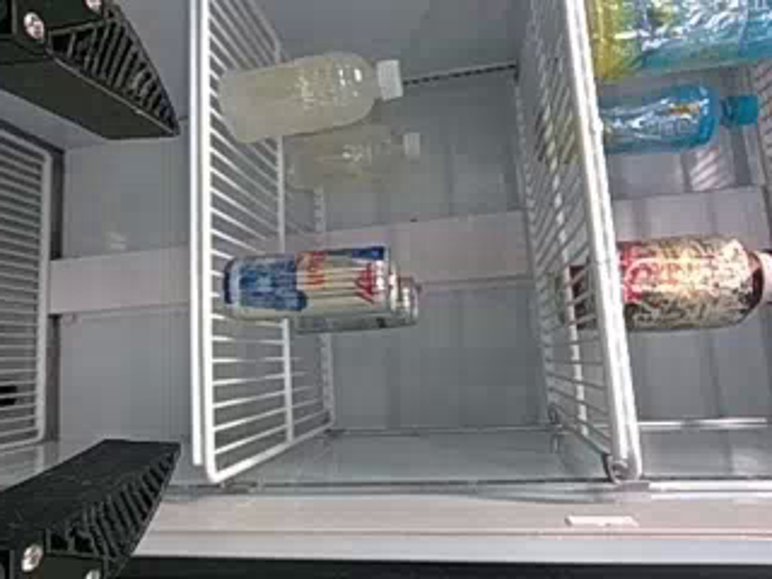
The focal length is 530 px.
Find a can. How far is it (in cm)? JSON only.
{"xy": [334, 283], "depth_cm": 39.4}
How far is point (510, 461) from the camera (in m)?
0.437
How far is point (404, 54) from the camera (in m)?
0.647
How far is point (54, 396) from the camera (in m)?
0.806
